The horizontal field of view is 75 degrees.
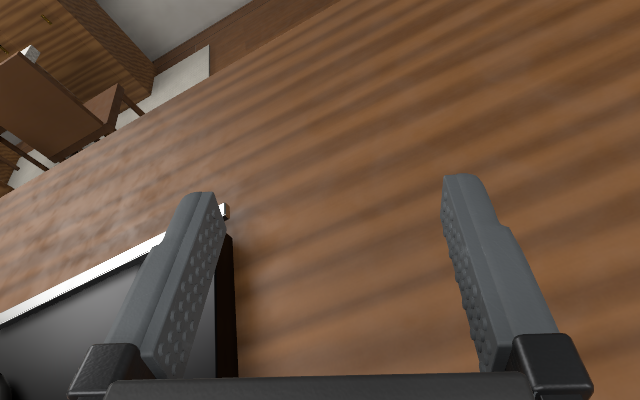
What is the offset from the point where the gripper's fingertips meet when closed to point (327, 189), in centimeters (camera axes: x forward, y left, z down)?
(33.4, -0.6, -1.3)

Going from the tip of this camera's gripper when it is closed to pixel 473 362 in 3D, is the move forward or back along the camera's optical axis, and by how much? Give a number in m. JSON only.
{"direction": "forward", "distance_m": 0.171}

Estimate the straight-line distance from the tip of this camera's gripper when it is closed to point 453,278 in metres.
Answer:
0.247

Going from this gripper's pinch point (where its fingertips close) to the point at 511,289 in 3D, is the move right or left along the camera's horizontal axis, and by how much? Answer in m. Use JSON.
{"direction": "right", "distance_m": 0.038}

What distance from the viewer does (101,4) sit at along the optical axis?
3180 mm

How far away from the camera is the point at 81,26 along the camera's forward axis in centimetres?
269.8

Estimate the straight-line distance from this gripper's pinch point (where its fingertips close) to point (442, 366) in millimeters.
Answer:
234

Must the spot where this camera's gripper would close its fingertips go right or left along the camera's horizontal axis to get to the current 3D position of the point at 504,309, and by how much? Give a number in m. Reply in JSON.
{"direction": "right", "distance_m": 0.035}

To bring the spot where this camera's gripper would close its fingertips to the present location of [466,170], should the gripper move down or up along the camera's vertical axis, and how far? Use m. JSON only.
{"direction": "up", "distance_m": 0.029}

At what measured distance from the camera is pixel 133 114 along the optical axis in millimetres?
3082

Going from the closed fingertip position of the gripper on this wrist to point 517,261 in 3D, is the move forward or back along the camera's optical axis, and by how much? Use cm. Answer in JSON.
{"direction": "back", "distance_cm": 3.7}

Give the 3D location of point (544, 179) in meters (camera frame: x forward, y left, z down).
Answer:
(0.357, -0.192, -0.018)

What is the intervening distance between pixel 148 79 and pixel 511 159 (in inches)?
130.45

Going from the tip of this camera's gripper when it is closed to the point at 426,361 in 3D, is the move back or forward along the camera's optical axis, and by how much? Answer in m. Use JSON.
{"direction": "forward", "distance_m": 0.186}

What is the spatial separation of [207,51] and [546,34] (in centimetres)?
304.1

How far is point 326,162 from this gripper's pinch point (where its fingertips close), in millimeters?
362

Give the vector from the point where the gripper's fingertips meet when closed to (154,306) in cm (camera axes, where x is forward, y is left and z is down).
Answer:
(-3.5, 4.0, 2.3)

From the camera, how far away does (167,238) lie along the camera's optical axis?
0.372ft

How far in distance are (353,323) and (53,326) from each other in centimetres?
36.8

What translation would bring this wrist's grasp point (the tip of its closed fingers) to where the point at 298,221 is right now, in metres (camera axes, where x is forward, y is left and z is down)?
(0.326, 0.026, 0.023)
